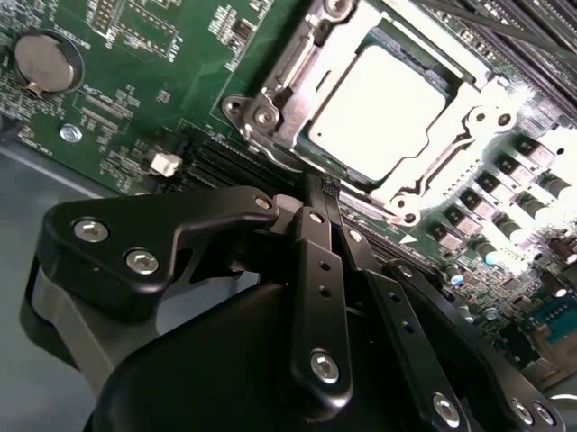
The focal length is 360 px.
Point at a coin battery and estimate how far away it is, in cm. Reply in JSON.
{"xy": [40, 62], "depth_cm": 12.9}
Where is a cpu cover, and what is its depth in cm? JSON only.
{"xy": [275, 94], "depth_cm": 13.5}
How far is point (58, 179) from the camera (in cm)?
15.2
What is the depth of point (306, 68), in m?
0.129
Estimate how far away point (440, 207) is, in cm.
16.5
